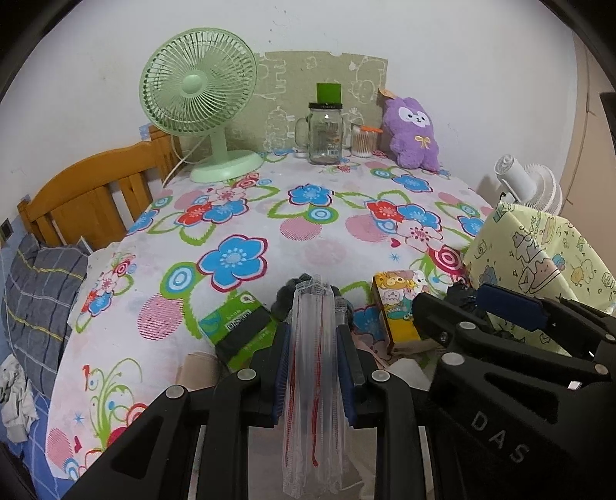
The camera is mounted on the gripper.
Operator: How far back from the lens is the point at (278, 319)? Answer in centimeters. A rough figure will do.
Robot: approximately 18cm
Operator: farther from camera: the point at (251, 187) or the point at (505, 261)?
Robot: the point at (251, 187)
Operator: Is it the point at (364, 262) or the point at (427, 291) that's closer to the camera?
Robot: the point at (427, 291)
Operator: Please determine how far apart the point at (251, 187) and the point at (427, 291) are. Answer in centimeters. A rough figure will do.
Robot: approximately 35cm
